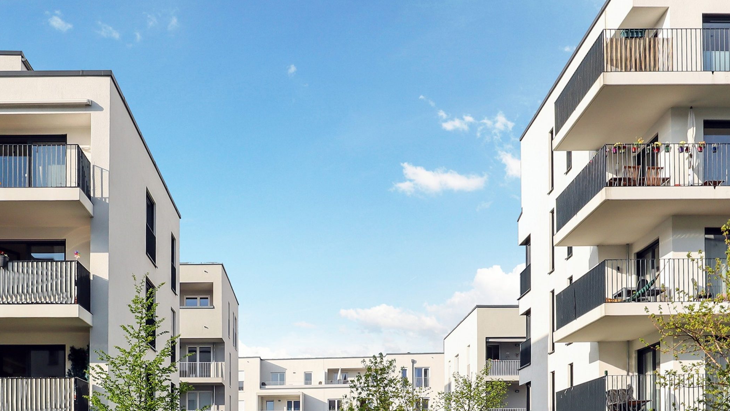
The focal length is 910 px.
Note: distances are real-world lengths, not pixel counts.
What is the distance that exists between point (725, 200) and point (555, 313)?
886cm

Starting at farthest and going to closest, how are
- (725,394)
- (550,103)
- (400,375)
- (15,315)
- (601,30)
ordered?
(400,375) → (550,103) → (601,30) → (15,315) → (725,394)

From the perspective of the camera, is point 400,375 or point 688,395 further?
point 400,375

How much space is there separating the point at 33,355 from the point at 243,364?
178ft

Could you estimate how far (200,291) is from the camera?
155 ft

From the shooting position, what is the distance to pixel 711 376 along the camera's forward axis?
18392mm

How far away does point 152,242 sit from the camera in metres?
27.4

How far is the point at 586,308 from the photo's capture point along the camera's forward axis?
900 inches

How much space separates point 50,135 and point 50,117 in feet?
2.79

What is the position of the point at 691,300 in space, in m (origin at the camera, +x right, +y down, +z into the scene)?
(5.58, 1.66, 16.24)

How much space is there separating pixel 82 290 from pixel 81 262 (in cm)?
112

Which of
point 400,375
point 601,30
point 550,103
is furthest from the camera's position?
point 400,375

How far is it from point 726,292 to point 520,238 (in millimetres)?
20886

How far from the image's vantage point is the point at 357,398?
33.3 meters

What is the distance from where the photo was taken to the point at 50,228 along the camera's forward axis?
22.2m

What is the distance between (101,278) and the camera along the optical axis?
2124cm

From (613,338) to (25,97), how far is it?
15.9 meters

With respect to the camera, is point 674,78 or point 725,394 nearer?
point 725,394

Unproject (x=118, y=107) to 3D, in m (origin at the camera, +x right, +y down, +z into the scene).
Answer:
(-6.18, -2.45, 22.61)

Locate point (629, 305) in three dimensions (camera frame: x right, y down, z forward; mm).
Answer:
(5905, 2261, 21067)

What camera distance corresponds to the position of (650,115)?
75.4ft

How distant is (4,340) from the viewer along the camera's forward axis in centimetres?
2147

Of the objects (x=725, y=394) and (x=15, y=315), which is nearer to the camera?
(x=725, y=394)
